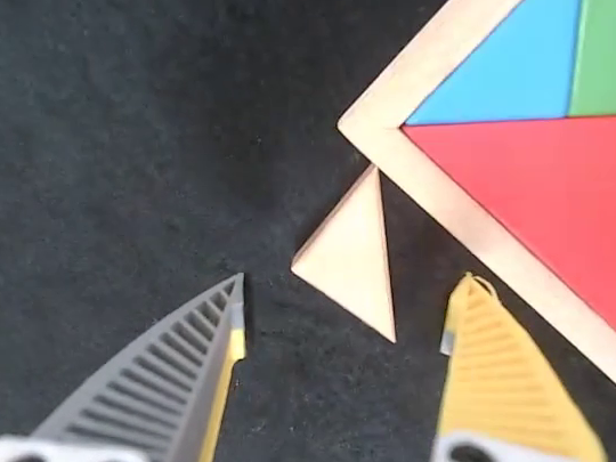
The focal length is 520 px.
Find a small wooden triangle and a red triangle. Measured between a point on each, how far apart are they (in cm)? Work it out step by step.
Small wooden triangle: at (342, 258), depth ≈ 13.3 cm
Red triangle: at (566, 183), depth ≈ 12.0 cm
Gap in the image plane ≈ 5.3 cm
Depth gap = 13.3 − 12.0 = 1.3 cm
Distance = √(gap in the image plane² + depth gap²) = √(5.3² + 1.3²) = 5.5 cm
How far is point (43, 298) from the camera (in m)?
0.150
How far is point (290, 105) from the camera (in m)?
0.124
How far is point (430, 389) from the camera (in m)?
0.147
